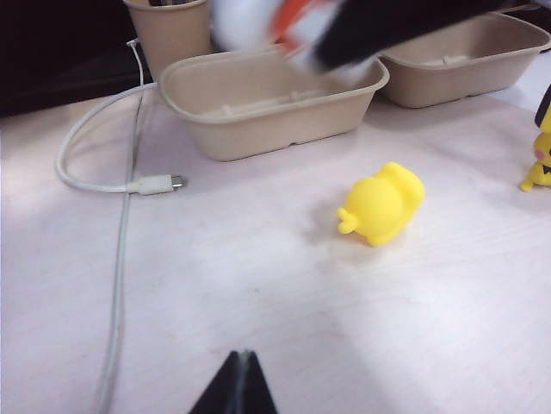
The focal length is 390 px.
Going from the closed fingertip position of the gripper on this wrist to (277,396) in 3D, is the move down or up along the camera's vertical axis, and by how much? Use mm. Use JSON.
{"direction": "down", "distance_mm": 49}

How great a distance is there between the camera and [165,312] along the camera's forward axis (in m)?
0.21

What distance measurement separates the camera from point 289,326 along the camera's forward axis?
208mm

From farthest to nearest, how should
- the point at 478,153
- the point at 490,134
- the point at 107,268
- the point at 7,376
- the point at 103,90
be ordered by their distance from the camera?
the point at 103,90 → the point at 490,134 → the point at 478,153 → the point at 107,268 → the point at 7,376

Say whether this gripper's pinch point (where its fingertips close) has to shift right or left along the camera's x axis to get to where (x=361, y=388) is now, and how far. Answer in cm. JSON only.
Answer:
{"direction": "right", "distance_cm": 4.6}

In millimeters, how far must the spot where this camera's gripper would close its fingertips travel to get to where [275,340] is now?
112

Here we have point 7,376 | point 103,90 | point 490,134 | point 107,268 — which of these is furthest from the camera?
point 103,90

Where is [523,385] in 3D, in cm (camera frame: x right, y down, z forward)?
(11.5, 8.4, 18.6)

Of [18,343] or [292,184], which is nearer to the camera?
[18,343]

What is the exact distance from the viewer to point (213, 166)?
12.16 inches

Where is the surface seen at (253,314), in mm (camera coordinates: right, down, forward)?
(-16, 58, 213)

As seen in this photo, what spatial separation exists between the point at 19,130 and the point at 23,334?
21.7 cm

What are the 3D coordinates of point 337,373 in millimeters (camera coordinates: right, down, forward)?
(26, 80, 190)

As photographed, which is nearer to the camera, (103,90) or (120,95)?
(120,95)

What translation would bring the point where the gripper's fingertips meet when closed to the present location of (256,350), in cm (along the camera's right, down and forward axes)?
(-0.4, 3.4, 10.3)

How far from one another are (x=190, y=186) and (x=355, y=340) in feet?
0.53

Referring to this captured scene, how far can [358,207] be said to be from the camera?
234 millimetres

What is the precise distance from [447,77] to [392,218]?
0.18 meters

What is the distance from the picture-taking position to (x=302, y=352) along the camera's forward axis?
197 millimetres

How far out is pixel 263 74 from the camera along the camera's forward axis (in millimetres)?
367

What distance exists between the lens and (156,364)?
0.19 metres

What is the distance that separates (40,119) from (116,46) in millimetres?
97

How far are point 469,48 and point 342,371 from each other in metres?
0.42

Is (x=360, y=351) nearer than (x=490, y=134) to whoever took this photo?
Yes

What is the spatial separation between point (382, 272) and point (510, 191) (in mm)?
131

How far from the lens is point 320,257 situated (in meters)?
0.24

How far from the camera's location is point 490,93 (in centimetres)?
39.8
